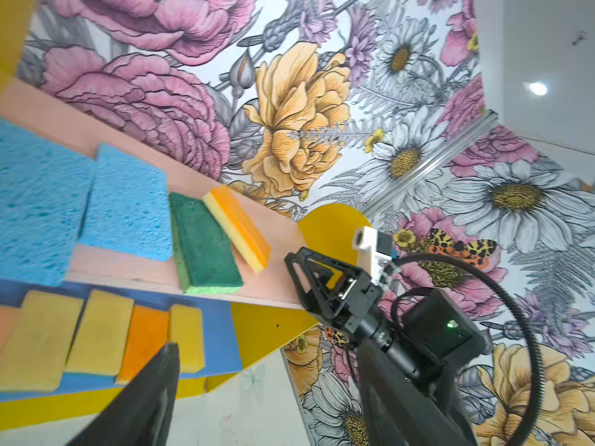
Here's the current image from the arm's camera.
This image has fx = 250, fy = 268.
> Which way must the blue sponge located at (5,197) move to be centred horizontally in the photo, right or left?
right
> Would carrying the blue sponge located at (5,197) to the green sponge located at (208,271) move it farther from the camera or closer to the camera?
farther
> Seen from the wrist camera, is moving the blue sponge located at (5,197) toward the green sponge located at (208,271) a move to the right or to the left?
right
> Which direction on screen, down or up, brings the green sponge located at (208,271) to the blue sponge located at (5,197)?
up
